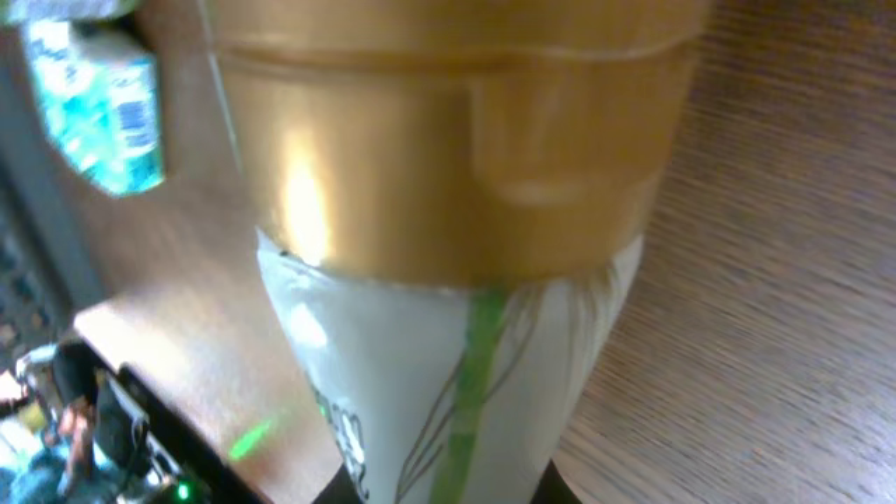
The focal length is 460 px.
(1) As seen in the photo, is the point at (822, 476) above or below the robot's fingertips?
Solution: below
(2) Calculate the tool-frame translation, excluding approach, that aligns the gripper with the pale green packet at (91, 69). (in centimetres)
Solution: 14.2 to the left; 6.2 up
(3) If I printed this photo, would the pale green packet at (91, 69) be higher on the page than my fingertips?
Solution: yes
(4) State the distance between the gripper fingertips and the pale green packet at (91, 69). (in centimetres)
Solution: 19.8
